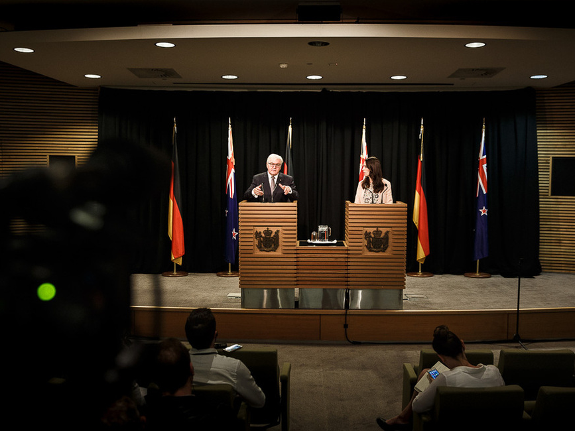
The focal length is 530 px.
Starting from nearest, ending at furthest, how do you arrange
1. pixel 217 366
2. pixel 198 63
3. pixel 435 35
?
1. pixel 217 366
2. pixel 435 35
3. pixel 198 63

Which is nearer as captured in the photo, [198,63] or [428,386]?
[428,386]

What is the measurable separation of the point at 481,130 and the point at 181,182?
471 centimetres

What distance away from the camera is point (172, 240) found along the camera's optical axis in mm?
7727

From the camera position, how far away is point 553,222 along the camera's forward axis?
8.31m

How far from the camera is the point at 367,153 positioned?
803 cm

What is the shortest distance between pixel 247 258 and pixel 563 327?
3.59m

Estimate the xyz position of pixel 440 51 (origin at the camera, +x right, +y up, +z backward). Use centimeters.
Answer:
(166, 178, -574)

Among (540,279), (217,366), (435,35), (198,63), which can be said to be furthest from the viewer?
(540,279)

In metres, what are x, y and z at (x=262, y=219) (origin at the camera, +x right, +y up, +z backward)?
(-0.27, -0.04, -5.77)

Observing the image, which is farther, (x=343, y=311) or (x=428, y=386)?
(x=343, y=311)

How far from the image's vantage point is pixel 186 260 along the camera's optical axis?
8.36 metres

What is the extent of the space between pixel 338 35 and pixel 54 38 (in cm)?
287

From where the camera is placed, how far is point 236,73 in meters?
7.18

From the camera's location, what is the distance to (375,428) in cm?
385

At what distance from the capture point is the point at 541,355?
338 cm

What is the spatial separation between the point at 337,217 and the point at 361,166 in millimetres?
1046

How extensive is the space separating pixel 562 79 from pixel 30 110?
7.84 m

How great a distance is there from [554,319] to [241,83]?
5.26m

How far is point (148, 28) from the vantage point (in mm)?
5218

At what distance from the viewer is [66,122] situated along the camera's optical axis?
8174mm

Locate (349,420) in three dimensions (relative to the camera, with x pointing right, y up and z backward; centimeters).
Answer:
(47, -154, -399)

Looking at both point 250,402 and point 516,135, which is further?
point 516,135
